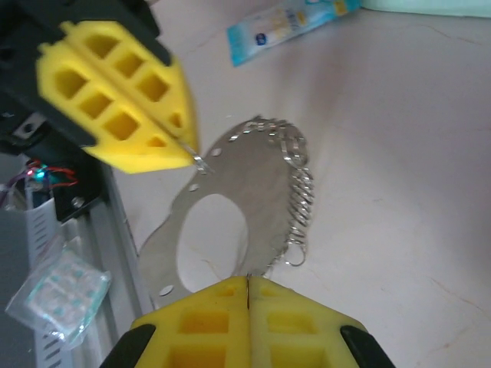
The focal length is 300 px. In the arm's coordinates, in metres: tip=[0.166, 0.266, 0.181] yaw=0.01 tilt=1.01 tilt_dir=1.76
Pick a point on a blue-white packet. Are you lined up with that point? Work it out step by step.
Blue-white packet: pixel (292, 18)
Spot straight below the gripper: (307, 329)
Gap right in the image ~ 0.019 m (measured in the arm's xy plane; from this camera angle, the point appears left of the landing spot)
Gap up in the image ~ 0.368 m
Image right, in the arm's axes = (cos(yaw), sin(yaw)) = (cos(0.01), sin(0.01)) = (1.000, 0.010)
Image up, in the arm's axes = (-sin(yaw), cos(yaw)) = (-0.010, 1.000)
Move = gap right * image right + gap up * image up = 0.019 * (1.000, 0.010) + 0.368 * (-0.010, 1.000) = (0.015, 0.368) m
Target = tip + move = (0.166, 0.266) + (0.015, 0.368) = (0.181, 0.634) m
Distance to move = sqrt(0.015**2 + 0.368**2) = 0.368 m
Lined up (within 0.02 m)? 0.368 >= 0.02, so no
